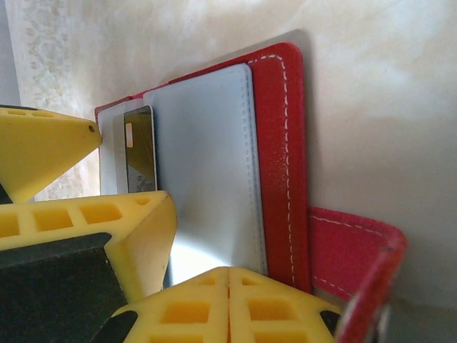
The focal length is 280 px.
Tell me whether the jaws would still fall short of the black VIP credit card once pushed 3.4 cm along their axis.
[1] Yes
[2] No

1

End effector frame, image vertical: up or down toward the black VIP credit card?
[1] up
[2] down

1

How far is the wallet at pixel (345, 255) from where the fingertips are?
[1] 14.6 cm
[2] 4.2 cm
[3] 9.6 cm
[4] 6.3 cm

2

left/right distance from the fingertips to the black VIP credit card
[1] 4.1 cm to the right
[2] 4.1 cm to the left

2

